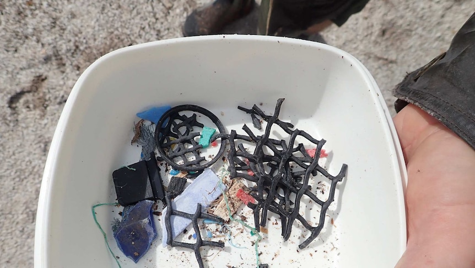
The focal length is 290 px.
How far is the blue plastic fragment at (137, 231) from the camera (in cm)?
15.1
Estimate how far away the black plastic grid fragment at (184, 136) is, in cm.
16.6
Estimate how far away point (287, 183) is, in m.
0.156
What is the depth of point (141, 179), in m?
0.156
